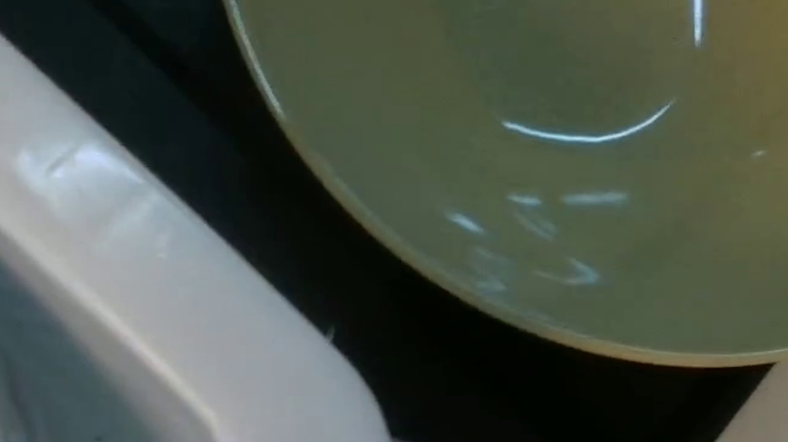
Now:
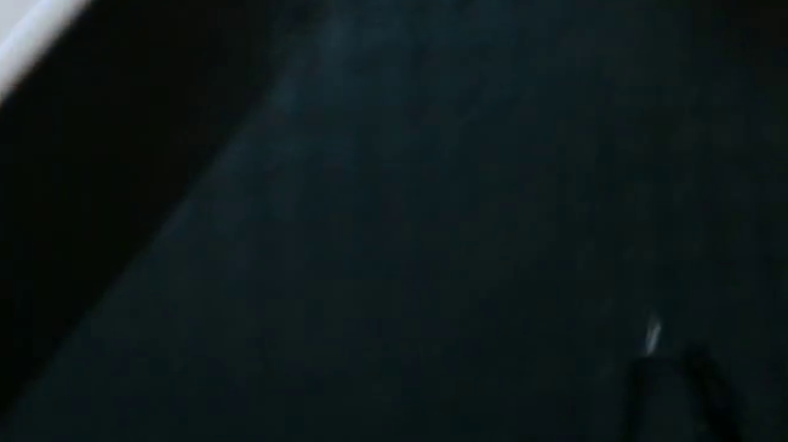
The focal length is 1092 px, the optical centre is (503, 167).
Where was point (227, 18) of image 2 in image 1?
out of view
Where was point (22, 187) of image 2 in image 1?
out of view
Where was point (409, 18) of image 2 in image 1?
out of view
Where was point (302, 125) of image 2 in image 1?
out of view
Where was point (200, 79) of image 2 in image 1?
out of view
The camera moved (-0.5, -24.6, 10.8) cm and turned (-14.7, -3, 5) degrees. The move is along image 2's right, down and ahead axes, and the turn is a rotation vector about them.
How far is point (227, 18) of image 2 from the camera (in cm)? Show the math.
In image 1: out of view, so can't triangulate
Depth by eye: about 21.8 cm
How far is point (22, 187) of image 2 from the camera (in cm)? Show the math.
In image 1: out of view, so can't triangulate
Depth by eye: about 20.7 cm
